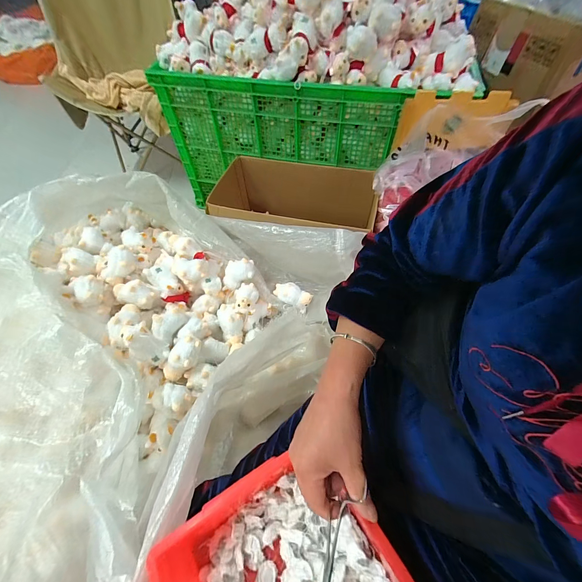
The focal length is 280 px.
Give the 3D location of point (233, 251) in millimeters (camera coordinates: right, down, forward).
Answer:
(-185, -127, 904)

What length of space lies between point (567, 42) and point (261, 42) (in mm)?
837

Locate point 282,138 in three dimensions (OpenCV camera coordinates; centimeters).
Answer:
(-2.8, -51.9, 96.5)

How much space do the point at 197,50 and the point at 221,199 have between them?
440 millimetres

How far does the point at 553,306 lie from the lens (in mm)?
194

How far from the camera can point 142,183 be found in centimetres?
86.4

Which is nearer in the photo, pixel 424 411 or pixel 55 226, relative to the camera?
pixel 424 411

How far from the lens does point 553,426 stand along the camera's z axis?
206 millimetres

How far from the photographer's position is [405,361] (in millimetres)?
390

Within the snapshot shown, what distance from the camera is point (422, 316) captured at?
38.4 centimetres

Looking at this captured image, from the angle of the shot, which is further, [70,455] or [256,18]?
[256,18]

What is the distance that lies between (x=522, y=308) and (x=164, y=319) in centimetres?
73.1

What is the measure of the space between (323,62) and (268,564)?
1.099 metres

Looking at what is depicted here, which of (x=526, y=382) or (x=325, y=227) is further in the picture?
(x=325, y=227)

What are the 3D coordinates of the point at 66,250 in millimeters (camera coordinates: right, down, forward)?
(-639, -113, 804)

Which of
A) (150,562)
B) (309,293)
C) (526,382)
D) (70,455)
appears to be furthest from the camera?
(309,293)

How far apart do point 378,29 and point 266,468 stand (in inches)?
40.93

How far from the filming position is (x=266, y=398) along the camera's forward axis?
2.121 ft

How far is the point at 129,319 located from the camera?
28.59 inches

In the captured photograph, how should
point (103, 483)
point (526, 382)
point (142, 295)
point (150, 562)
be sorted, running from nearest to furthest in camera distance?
point (526, 382) → point (150, 562) → point (103, 483) → point (142, 295)

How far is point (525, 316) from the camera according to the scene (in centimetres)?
21.2

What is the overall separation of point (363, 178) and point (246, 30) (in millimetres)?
546

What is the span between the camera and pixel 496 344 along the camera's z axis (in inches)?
9.27
